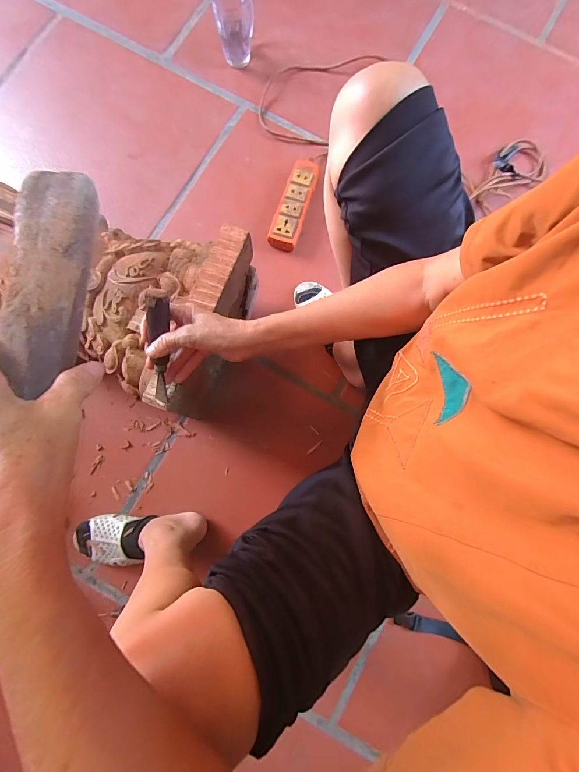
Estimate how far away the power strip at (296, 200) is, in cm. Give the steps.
Endpoints: (308, 159), (278, 249)
Real size ≈ 20.7 cm
Size in the image = √((308 − 278)² + (249 − 159)²) = 95 px
Focal length ≈ 330 px
Distance from the camera = focal length × real size / size in the image = 330 × 20.7 / 95 = 71.9 cm
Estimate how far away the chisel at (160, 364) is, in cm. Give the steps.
Endpoints: (157, 289), (161, 404)
Real size ≈ 14.4 cm
Size in the image = √((161 − 157)² + (404 − 289)²) = 115 px
Distance from the camera = focal length × real size / size in the image = 330 × 14.4 / 115 = 41.3 cm
